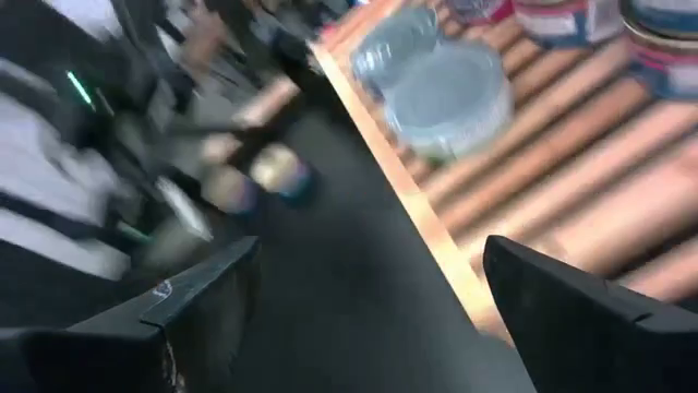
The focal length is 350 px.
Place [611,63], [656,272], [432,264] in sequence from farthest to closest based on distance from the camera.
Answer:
[432,264] → [611,63] → [656,272]

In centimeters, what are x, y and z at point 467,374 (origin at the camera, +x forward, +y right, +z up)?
(33.5, 11.4, -16.9)

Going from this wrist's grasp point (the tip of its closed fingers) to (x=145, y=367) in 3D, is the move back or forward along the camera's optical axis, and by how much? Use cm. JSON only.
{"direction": "back", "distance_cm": 5.4}

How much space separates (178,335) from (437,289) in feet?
1.187

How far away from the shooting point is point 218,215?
769 mm

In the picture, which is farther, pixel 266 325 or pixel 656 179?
pixel 266 325

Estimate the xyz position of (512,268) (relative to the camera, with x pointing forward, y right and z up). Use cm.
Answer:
(9.2, 4.3, -1.8)

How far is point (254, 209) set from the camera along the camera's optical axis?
69.6 centimetres

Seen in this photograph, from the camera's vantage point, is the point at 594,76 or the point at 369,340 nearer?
the point at 594,76

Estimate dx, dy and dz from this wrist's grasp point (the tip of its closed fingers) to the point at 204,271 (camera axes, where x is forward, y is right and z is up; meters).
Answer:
(-0.028, -0.043, 0.001)

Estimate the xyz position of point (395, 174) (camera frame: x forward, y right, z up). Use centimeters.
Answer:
(27.4, 3.7, 1.7)

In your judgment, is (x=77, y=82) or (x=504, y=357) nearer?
(x=504, y=357)

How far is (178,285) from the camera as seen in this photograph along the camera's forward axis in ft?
0.244

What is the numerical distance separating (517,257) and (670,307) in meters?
0.030

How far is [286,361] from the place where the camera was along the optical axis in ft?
1.549

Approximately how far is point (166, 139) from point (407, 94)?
0.977ft

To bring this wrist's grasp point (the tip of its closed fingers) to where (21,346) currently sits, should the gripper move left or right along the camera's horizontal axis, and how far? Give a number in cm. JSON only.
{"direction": "left", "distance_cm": 4.4}

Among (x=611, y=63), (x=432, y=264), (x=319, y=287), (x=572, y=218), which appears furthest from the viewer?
(x=319, y=287)

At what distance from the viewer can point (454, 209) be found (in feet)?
0.753

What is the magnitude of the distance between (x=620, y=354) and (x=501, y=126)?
19.1 centimetres

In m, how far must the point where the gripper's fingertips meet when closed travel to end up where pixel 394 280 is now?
0.336

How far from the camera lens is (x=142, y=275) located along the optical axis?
86.7 centimetres

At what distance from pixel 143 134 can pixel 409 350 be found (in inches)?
14.71

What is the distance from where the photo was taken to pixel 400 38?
0.297 metres

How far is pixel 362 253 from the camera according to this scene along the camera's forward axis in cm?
48.0

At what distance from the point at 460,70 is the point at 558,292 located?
7.63 inches

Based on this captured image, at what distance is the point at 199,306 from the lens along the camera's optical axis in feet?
0.231
